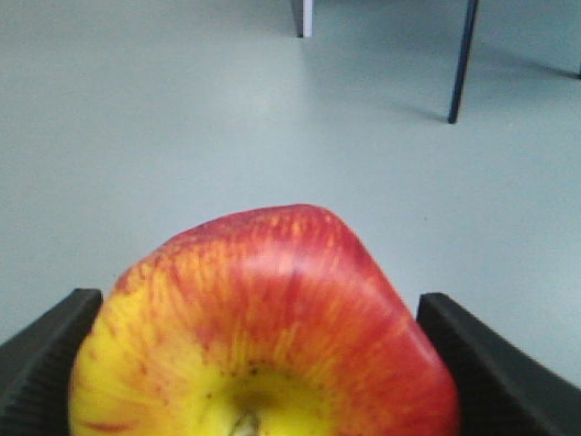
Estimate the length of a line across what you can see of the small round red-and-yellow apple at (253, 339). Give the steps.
Real size ≈ 6.4 cm
Edges: (85, 339), (427, 339)
Size in pixels = 427 - 85 = 342 px
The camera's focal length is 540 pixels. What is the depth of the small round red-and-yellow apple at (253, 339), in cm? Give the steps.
Distance from the camera = focal length * real size / size in pixels = 540 * 6.4 / 342 = 10.1 cm
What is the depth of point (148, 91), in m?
1.41
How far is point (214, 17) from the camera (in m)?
1.50
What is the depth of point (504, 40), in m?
1.41
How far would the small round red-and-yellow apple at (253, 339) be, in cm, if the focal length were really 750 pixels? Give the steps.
Distance from the camera = focal length * real size / size in pixels = 750 * 6.4 / 342 = 14.0 cm
